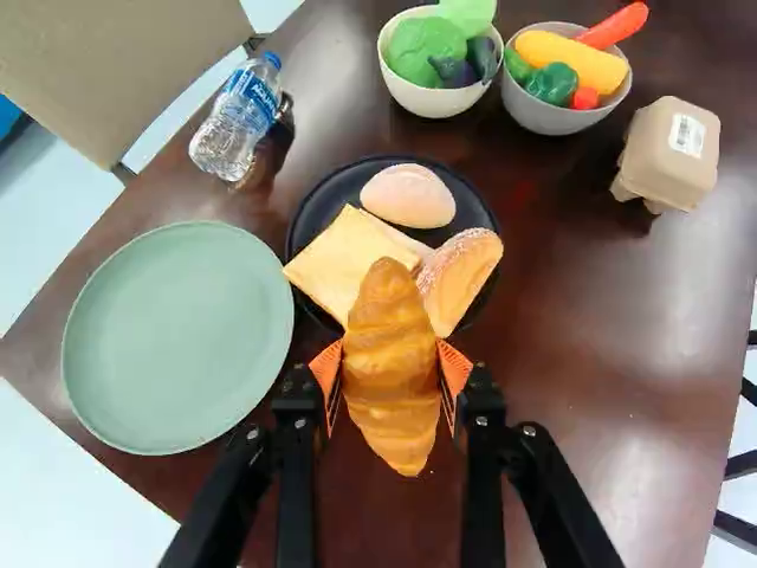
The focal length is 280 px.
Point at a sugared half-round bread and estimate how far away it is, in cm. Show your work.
Location: (451, 281)
Endpoints: (427, 258), (478, 292)
Span in the image = √((478 − 427)² + (292 − 258)²) = 61 px
Real span ≈ 6.2 cm
Depth = focal length × real span / span in the image = 280 × 6.2 / 61 = 28.5 cm
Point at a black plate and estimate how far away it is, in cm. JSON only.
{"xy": [340, 188], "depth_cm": 36.8}
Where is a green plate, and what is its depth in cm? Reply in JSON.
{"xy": [178, 337], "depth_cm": 31.9}
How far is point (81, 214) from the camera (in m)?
1.197
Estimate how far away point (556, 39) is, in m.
0.352
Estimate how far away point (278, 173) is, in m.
0.392
